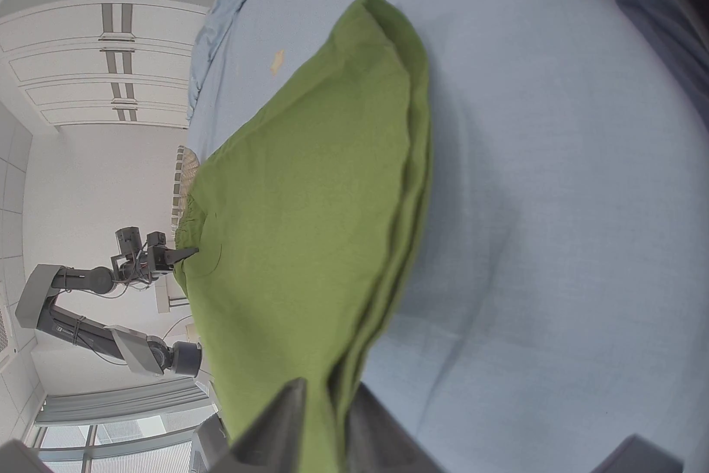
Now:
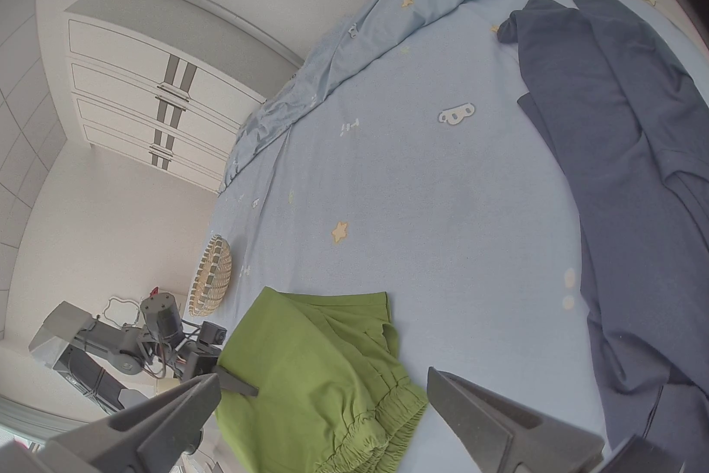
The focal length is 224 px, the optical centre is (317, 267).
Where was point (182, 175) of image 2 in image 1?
[153, 120]
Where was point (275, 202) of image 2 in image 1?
[226, 86]
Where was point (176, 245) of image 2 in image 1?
[168, 193]
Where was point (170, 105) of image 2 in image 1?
[117, 52]
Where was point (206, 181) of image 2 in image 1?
[178, 118]
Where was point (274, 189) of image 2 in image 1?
[225, 76]
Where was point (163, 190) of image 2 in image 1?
[140, 143]
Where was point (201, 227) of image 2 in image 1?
hidden
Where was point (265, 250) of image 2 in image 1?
[221, 135]
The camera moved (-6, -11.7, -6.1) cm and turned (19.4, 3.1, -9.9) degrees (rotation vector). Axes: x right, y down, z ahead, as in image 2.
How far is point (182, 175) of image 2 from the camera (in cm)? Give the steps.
Same point in image 1: (153, 120)
Lens distortion: too large to triangulate
Depth: about 213.2 cm
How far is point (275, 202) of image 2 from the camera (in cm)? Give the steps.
Same point in image 1: (226, 86)
Lens distortion: too large to triangulate
Depth: about 57.5 cm
